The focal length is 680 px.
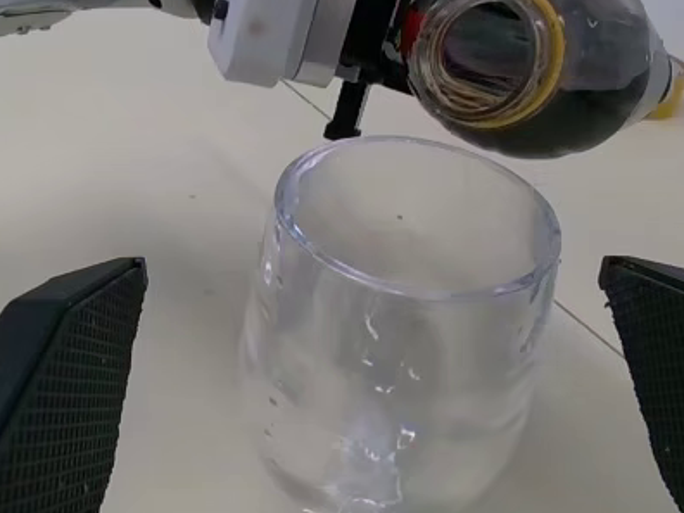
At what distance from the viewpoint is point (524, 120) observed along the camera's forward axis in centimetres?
17.7

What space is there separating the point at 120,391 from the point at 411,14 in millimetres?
151

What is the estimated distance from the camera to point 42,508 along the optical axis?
2.62 inches

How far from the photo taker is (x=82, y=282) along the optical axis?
0.278 feet

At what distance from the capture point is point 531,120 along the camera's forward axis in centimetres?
17.6

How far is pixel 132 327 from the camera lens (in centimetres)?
9.8

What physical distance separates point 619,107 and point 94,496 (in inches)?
6.11

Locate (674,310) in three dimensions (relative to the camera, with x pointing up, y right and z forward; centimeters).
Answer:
(-0.7, 4.1, 8.7)

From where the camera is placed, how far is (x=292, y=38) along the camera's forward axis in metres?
0.200

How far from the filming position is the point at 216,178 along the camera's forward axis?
43.9 centimetres

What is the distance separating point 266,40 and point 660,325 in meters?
0.146

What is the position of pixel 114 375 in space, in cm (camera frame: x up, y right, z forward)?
(-1.6, -3.0, 8.9)

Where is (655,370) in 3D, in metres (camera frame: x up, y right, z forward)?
(-0.015, 0.041, 0.092)

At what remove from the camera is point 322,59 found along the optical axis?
0.686ft

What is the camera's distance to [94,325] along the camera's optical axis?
8.1 cm
